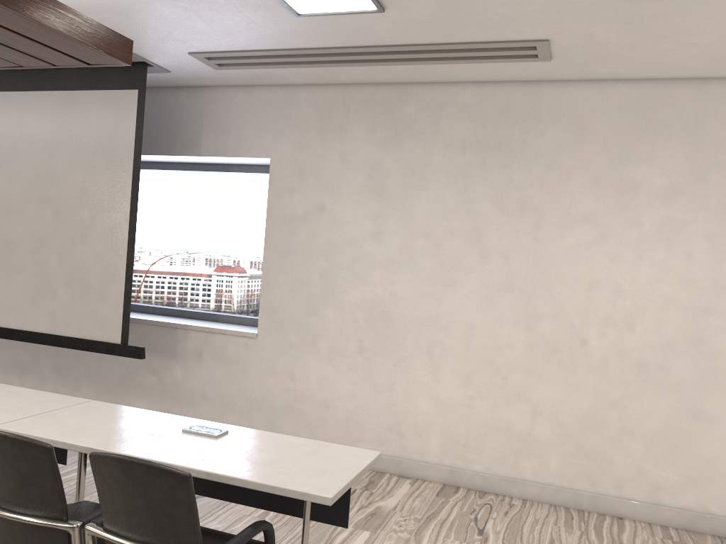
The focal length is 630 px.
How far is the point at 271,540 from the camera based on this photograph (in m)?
2.26

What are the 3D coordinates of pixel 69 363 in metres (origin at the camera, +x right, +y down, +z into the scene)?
(-2.66, 0.83, 5.71)

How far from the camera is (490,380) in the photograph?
14.8ft

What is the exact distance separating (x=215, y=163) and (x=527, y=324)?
10.1 feet

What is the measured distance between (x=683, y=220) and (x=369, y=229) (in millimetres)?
2158

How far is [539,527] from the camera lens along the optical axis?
393 centimetres

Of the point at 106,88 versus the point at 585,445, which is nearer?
the point at 585,445

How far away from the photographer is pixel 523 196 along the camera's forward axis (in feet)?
14.6

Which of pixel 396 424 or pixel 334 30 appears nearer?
pixel 334 30

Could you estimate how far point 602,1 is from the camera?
306 cm

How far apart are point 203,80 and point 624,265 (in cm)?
351

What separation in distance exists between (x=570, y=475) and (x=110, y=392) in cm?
388

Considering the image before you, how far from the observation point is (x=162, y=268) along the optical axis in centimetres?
590

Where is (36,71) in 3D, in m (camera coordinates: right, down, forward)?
(-2.62, -1.61, 5.04)

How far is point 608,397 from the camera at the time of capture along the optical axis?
4251 mm

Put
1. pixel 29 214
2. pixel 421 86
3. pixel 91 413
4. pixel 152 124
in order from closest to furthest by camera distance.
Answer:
pixel 91 413
pixel 421 86
pixel 29 214
pixel 152 124

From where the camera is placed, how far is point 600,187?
4.27 m

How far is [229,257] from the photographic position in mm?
5669

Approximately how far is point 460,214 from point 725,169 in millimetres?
1722

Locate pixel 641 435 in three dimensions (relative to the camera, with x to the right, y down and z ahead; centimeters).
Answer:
(185, 109, 419)

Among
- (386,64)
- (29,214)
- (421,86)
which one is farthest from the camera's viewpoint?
(29,214)

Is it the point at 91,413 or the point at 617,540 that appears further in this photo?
the point at 617,540

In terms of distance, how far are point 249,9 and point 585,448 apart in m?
3.52
